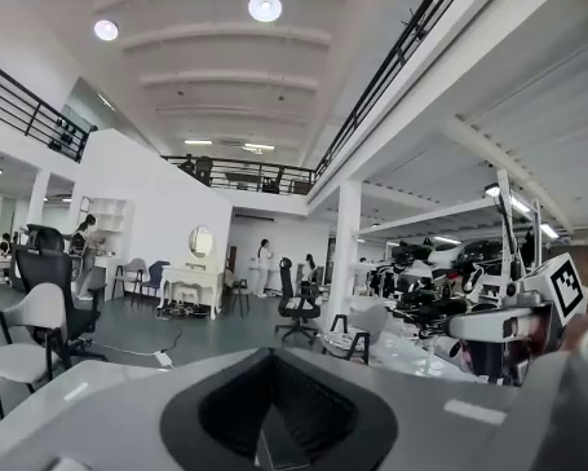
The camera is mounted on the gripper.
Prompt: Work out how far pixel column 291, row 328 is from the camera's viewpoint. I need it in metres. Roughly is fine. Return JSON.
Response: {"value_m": 2.9}

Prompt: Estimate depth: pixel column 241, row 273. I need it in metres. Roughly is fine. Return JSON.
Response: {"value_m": 5.2}

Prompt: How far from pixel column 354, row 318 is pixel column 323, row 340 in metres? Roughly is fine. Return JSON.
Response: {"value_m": 0.4}

